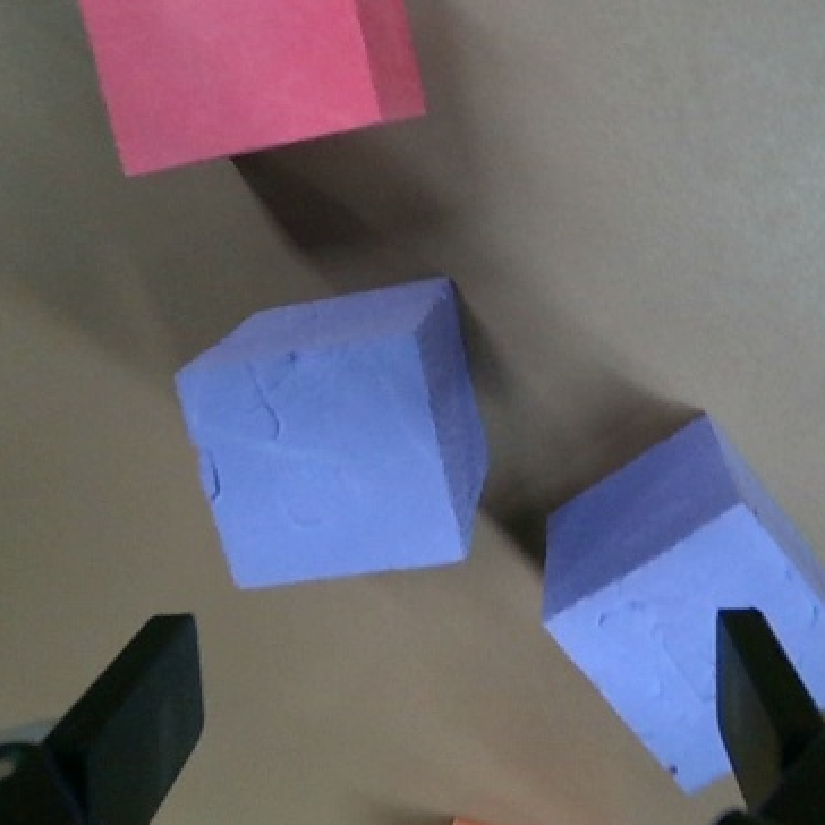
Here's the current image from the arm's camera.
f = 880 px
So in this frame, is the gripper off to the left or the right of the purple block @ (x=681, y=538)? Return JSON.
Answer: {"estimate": "left"}
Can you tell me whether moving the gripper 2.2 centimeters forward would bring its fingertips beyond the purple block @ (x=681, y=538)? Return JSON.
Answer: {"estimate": false}
